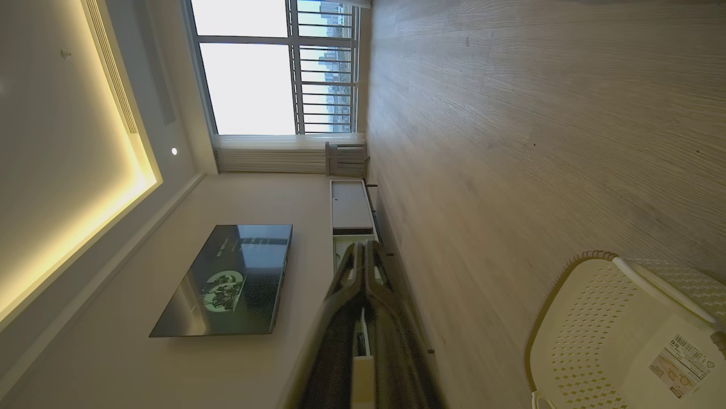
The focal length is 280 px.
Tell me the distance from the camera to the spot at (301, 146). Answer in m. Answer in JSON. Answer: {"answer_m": 3.96}
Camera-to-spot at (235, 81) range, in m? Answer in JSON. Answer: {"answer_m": 4.18}
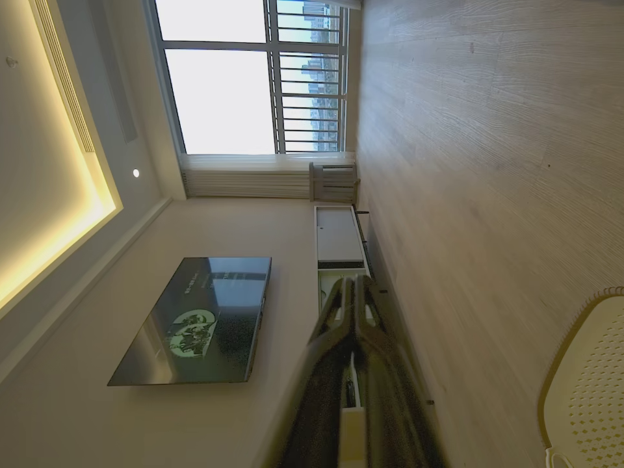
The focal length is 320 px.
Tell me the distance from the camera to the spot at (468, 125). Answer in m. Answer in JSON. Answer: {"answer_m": 1.00}
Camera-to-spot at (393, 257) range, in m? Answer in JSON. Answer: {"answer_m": 2.12}
